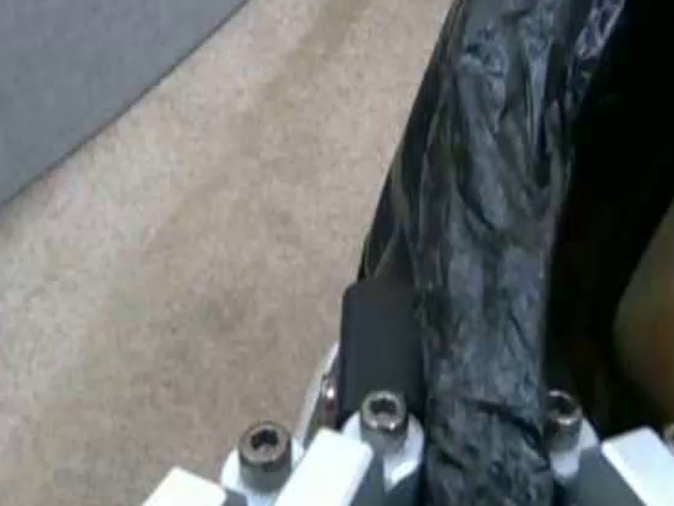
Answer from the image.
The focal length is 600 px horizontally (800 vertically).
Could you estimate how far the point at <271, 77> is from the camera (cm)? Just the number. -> 67.2
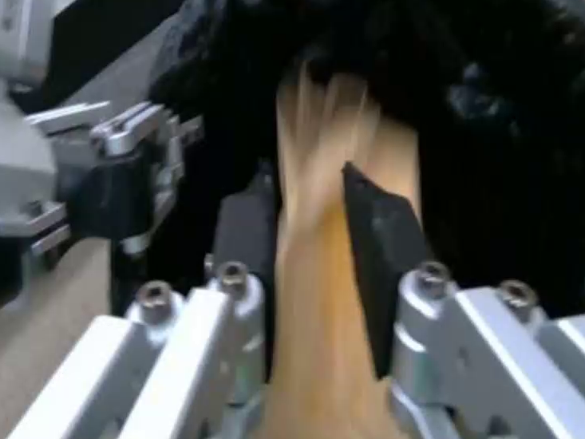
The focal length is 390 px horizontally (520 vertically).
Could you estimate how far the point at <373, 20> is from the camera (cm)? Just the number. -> 25.0
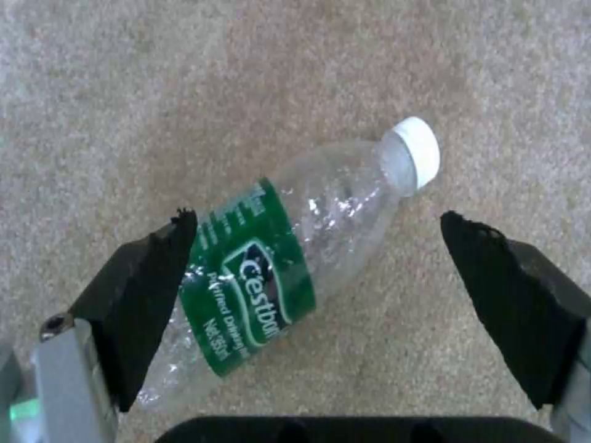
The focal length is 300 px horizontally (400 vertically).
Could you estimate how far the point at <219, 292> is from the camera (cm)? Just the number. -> 13.2
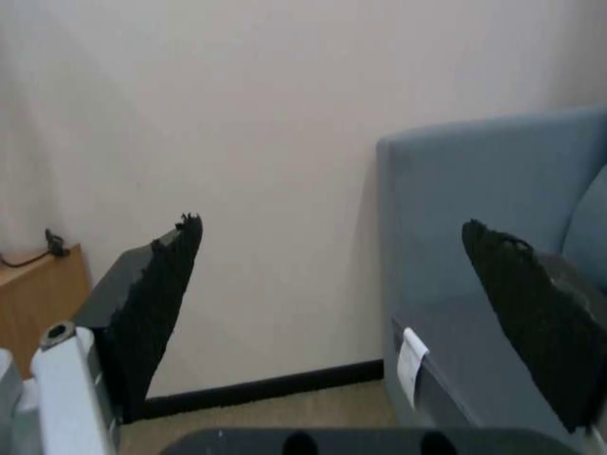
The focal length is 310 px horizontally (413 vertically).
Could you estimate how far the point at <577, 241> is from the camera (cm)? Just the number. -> 67.5
